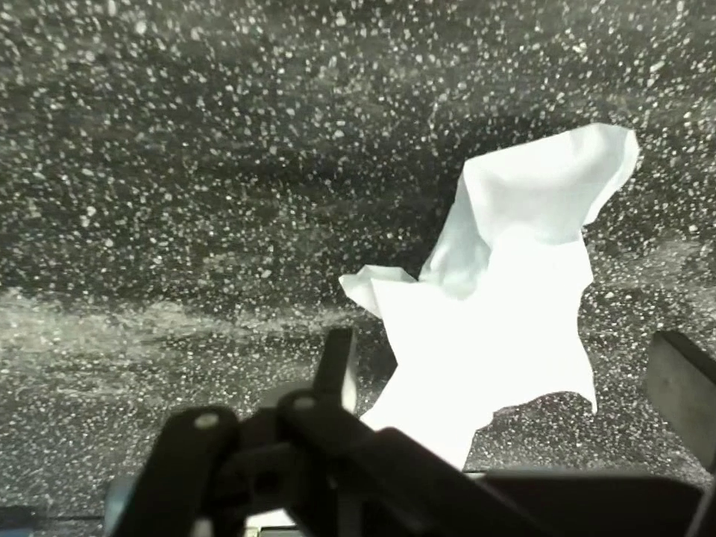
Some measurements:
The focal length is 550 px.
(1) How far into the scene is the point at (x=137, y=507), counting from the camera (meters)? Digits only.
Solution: 0.086
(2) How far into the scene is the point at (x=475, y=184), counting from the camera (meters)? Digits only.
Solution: 0.214
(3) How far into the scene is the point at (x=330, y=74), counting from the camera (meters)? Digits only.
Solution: 0.208
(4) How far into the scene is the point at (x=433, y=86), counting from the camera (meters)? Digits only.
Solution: 0.211
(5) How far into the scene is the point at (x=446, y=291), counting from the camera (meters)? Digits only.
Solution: 0.226
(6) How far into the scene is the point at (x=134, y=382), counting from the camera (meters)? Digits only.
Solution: 0.311
